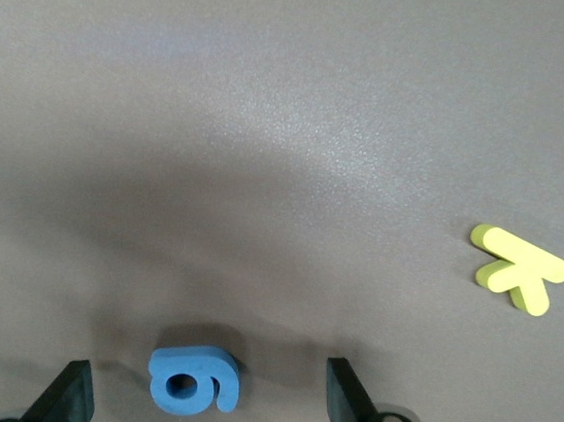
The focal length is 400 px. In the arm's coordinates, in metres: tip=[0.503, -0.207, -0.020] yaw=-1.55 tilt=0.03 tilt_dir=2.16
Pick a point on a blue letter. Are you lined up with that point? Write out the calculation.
Blue letter: at (194, 378)
Spot straight below the gripper: (210, 366)
Offset right in the image ~ -0.006 m
Offset up in the image ~ 0.001 m
Image right, in the arm's axes = (cos(yaw), sin(yaw)) = (cos(-1.55), sin(-1.55)) = (0.021, -1.000)
Image up, in the arm's axes = (-sin(yaw), cos(yaw)) = (1.000, 0.021)
Move = offset right * image right + offset up * image up = -0.006 * (0.021, -1.000) + 0.001 * (1.000, 0.021) = (0.001, 0.006) m
New position = tip + move = (0.503, -0.207) + (0.001, 0.006) = (0.504, -0.201) m
Distance to move = sqrt(0.001**2 + 0.006**2) = 0.006 m
Lined up (within 0.02 m)? 0.006 < 0.02, so yes
